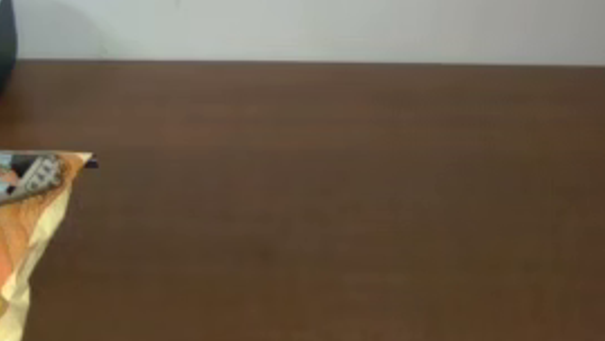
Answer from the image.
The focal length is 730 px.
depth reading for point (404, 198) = 45.5 cm
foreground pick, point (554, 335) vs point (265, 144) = point (554, 335)
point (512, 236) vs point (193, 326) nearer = point (193, 326)
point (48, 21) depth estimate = 60.8 cm
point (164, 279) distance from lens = 37.8 cm
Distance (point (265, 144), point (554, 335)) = 22.7 cm
